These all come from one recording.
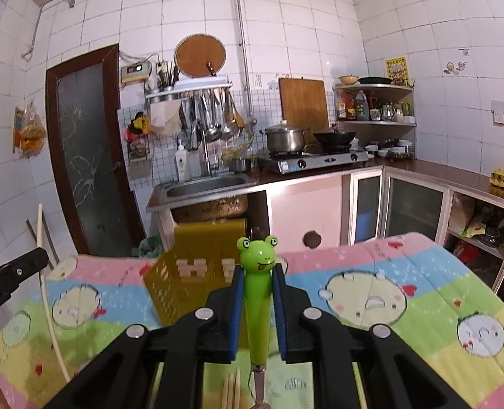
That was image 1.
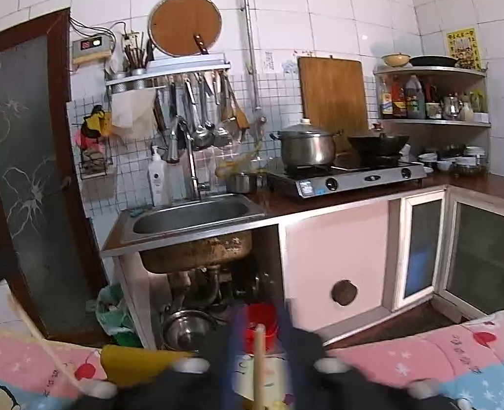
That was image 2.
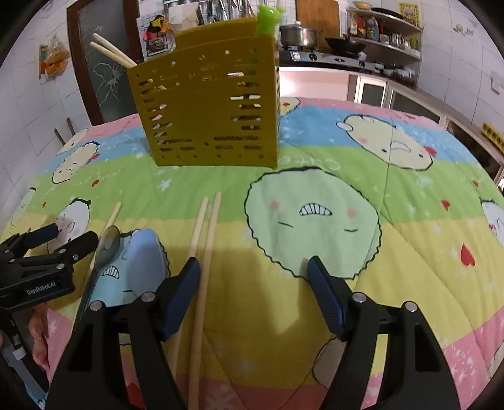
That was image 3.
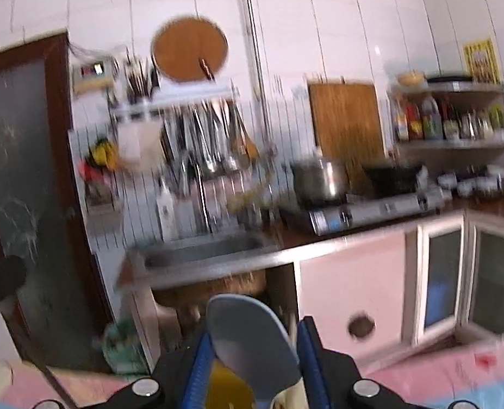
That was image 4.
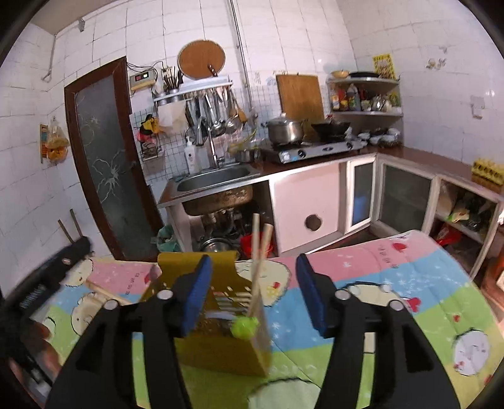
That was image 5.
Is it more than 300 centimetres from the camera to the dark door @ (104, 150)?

No.

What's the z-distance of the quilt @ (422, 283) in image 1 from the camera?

31.2 centimetres.

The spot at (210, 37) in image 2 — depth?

Roughly 136.3 centimetres.

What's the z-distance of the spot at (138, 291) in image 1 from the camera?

Roughly 40.4 centimetres from the viewpoint.

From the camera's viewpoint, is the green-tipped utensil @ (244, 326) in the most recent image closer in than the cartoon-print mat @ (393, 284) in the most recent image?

Yes.

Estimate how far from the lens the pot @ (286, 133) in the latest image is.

The pot @ (286, 133) in the latest image sits about 117.5 centimetres away.

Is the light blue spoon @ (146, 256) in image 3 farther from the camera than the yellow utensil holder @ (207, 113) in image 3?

No.

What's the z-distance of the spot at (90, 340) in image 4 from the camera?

Close to 154.4 centimetres.

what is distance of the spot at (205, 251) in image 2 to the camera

The camera is 106.2 centimetres from the spot at (205, 251) in image 2.

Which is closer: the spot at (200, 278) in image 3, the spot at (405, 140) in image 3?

That would be the spot at (200, 278) in image 3.

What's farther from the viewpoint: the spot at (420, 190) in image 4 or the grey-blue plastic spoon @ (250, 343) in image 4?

That would be the spot at (420, 190) in image 4.

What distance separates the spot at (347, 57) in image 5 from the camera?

Roughly 146.0 centimetres from the viewpoint.

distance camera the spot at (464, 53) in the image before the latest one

Depth: 169.0 centimetres.

